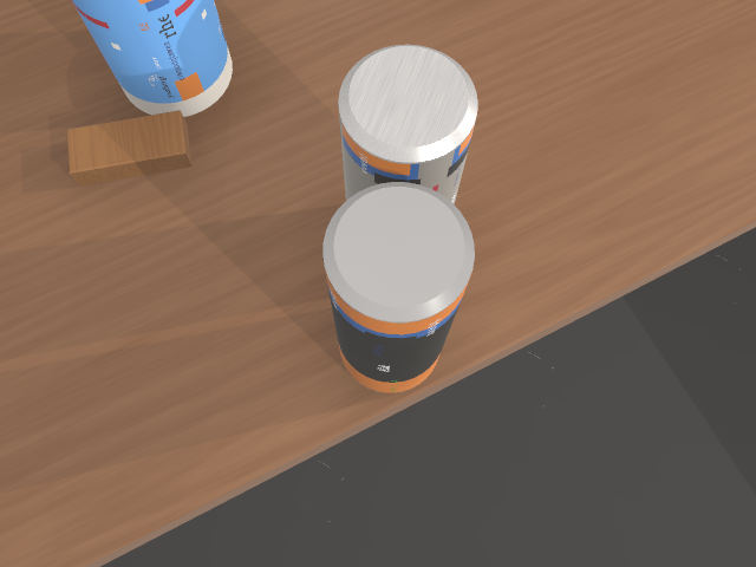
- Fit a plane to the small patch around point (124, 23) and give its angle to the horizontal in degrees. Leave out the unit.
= 90
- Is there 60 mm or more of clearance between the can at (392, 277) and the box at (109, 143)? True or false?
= True.
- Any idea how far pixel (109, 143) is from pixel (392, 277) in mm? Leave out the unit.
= 231
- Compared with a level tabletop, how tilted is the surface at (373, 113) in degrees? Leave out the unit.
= 0
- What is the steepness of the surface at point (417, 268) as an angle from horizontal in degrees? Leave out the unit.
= 0
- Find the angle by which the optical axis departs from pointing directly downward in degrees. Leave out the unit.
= 20
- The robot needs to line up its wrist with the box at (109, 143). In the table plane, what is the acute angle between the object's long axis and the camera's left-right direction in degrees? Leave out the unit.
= 12
